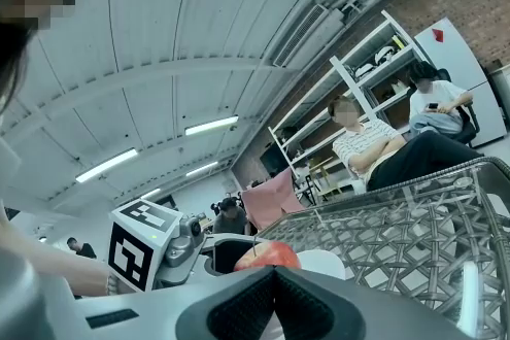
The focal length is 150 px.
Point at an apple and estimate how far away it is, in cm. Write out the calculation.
Position in the image: (270, 253)
Endpoints: (241, 256), (295, 253)
Apparent span = √((295 − 241)² + (256 − 253)²) = 54 px
Physical span ≈ 6.4 cm
Depth = focal length × physical span / apparent span = 150 × 6.4 / 54 = 17.8 cm
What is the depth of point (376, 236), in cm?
20.1
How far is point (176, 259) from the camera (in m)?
0.133
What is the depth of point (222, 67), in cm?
195.7
